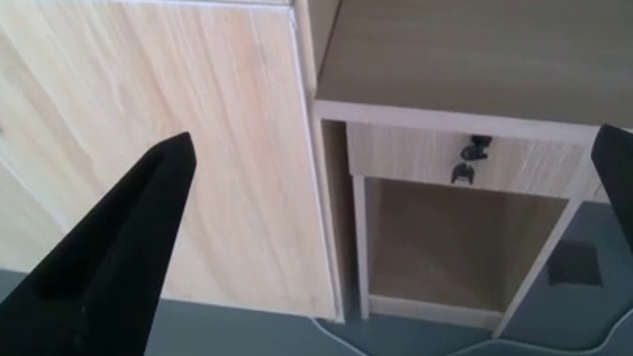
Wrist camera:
the spot at (330, 195) depth estimate: 64.6 centimetres
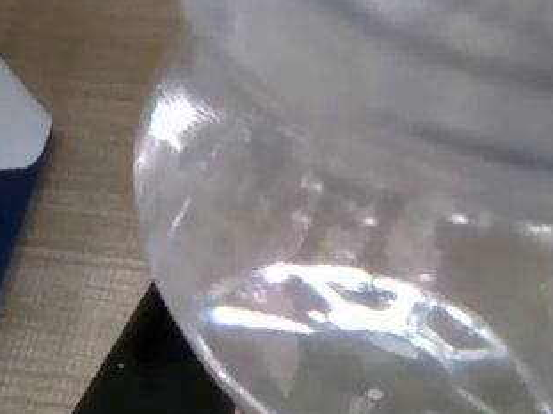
the spot at (73, 338) depth estimate: 22.6 centimetres
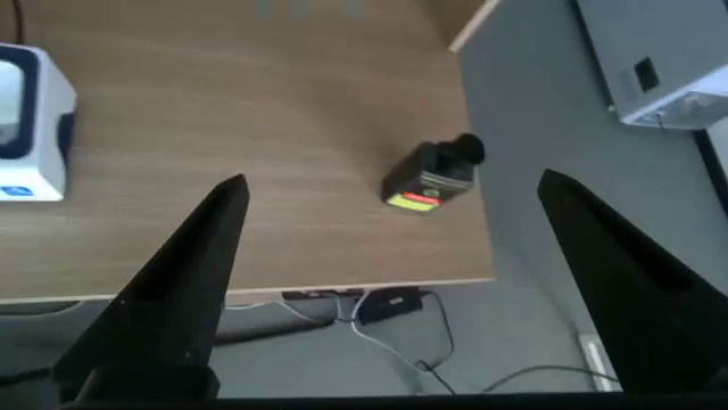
the spot at (149, 339) depth estimate: 6.7 centimetres
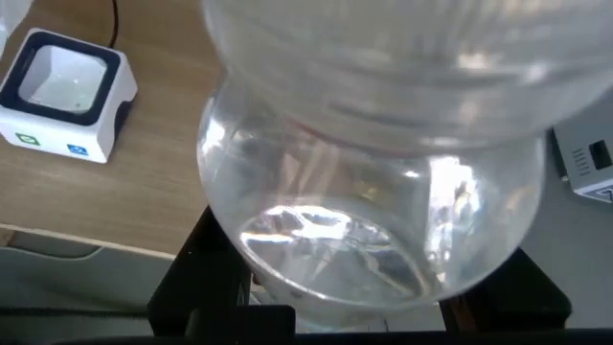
the spot at (82, 287) depth estimate: 85.2 centimetres
